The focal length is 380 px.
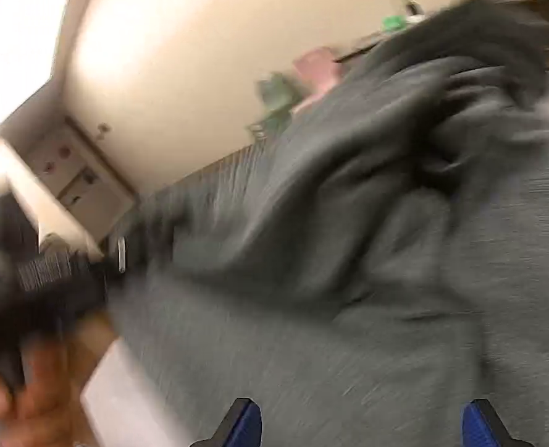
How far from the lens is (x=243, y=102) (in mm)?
2934

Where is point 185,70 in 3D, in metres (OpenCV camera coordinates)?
(-0.790, -1.301, 2.970)

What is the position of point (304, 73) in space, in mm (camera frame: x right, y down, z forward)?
(150, -980, 2332)

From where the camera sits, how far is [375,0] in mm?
1760

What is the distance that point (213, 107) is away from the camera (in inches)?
123.91

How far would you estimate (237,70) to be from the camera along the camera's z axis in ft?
8.85

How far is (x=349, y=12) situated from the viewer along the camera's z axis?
189.9 centimetres

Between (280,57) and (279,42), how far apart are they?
110 millimetres

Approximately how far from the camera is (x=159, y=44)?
2882 millimetres

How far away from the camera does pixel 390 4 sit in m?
1.73

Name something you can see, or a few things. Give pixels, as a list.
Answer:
- grey-green knit sweater [380, 281]

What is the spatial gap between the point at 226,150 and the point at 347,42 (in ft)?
5.58

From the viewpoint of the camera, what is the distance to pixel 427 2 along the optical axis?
1.60 metres
